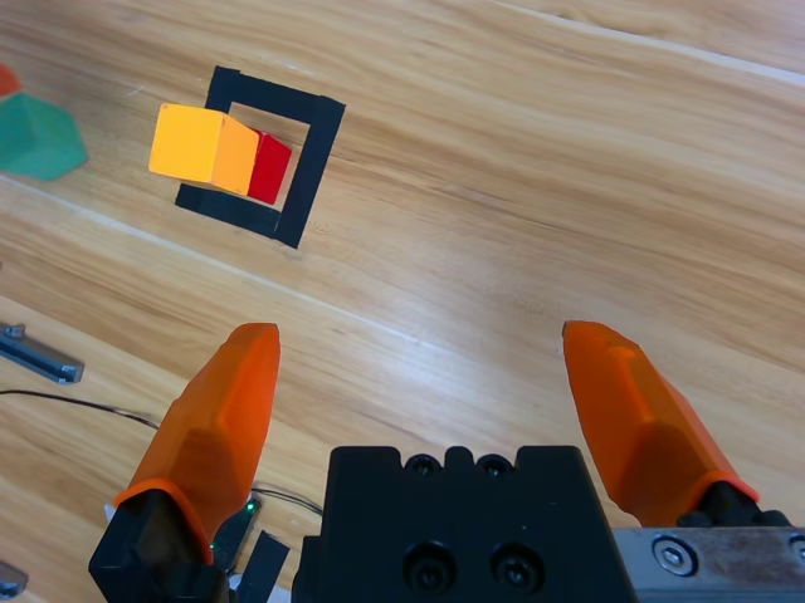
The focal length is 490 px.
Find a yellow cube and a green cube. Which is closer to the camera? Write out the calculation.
Yellow cube: at (203, 147), depth: about 26.2 cm
Green cube: at (40, 138), depth: about 33.5 cm
Comparison: 26.2 < 33.5
Closer to the camera: yellow cube
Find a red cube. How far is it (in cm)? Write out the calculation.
Location: (272, 160)
Edges: (265, 201), (275, 140)
Apparent size = sqrt((275 - 265)^2 + (201 - 140)^2) = 62 px
Physical size: about 3.9 cm
Distance from the camera = focal length * physical size / apparent size = 490 * 3.9 / 62 = 30.8 cm
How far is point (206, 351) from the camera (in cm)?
35.9
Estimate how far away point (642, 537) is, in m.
0.074
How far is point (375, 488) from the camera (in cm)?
7.7
